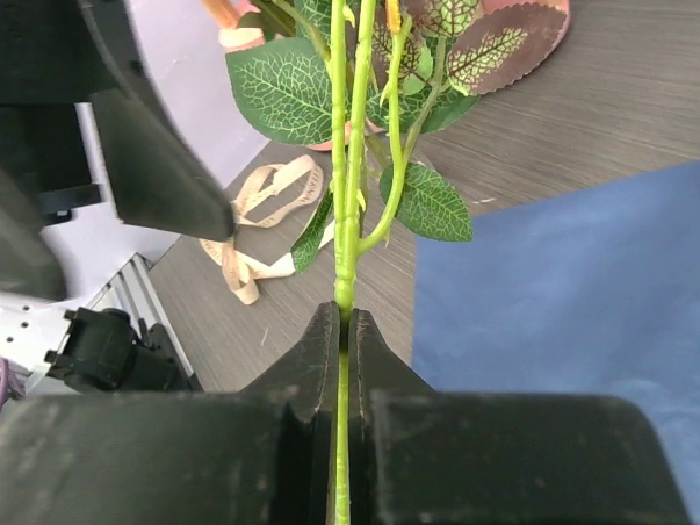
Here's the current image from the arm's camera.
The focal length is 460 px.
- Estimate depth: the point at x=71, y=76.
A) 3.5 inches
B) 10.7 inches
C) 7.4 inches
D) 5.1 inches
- C
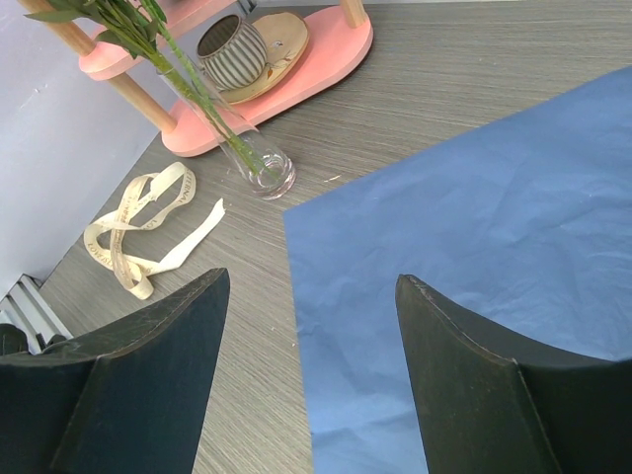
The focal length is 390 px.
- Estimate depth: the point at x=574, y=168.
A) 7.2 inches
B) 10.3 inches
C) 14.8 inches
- C
